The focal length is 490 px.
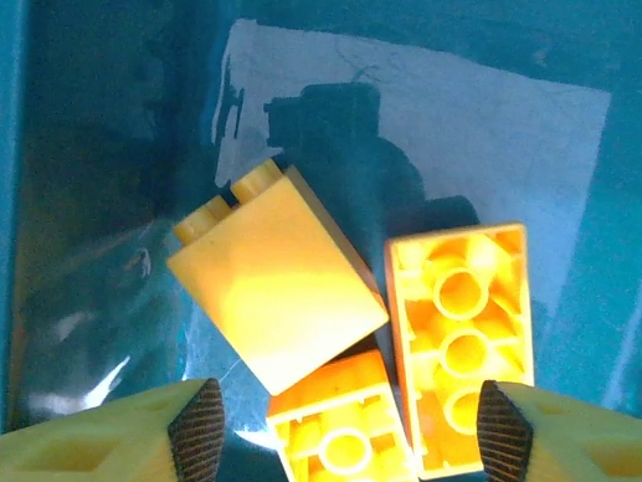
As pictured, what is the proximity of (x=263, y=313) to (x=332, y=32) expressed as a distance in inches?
2.82

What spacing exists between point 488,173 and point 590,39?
4.4 cm

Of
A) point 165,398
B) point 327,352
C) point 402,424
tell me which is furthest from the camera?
point 402,424

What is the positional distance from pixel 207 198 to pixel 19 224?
0.062m

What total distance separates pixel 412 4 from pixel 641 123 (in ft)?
0.232

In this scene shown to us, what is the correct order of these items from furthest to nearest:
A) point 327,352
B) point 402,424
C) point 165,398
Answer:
point 402,424, point 327,352, point 165,398

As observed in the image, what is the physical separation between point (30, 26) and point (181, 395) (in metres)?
0.059

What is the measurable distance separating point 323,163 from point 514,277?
5.6 cm

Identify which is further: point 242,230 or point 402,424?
point 402,424

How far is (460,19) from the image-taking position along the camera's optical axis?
0.395 ft

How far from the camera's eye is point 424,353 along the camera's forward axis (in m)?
0.119

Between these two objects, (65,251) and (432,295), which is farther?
(432,295)

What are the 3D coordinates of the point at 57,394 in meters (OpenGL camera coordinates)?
(-0.047, -0.027, -0.089)

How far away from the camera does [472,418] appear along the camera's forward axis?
0.123m

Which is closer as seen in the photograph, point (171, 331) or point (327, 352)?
point (327, 352)

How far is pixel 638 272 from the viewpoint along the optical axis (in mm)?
136

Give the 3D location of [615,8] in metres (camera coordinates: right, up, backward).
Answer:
(0.077, 0.061, -0.120)

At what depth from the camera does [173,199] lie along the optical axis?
0.404 ft

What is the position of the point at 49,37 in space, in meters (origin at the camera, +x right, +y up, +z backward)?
(-0.038, 0.029, -0.068)

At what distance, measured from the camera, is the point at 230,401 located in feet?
0.469

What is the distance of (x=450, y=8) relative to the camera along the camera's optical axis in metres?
0.120

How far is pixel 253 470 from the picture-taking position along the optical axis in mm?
149

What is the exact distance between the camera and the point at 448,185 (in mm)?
130
